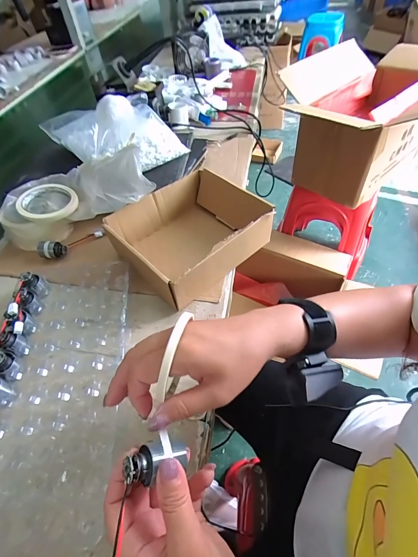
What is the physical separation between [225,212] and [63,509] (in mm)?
455

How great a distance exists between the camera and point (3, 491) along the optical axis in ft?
0.924

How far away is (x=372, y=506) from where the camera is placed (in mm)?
247

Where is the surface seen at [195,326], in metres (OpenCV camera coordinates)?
(-0.011, 0.041, 0.240)

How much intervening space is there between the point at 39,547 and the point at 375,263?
57.96 inches

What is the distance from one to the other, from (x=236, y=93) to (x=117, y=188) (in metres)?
0.674

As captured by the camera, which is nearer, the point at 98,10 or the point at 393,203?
the point at 393,203

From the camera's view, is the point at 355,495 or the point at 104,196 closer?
the point at 355,495

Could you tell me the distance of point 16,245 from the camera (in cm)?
51.6

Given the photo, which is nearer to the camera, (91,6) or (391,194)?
(391,194)

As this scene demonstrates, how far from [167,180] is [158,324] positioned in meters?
0.295

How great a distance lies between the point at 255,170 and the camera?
6.179 feet

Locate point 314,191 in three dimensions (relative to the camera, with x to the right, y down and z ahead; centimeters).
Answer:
(34.7, -28.7, 96.0)

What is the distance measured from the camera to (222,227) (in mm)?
529

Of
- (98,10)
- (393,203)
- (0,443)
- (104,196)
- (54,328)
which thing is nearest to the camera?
(0,443)

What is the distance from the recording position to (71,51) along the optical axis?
128.8cm

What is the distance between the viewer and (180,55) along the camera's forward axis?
3.152 feet

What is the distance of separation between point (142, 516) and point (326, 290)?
0.972 meters

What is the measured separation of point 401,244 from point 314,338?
146.8 centimetres

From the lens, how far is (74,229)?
0.535 meters

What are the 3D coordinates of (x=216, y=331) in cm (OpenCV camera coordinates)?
(0.6, 4.4, 23.8)

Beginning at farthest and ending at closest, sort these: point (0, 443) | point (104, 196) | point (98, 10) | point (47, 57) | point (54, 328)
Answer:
point (98, 10) > point (47, 57) > point (104, 196) > point (54, 328) > point (0, 443)

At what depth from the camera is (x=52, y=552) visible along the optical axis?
0.849 ft
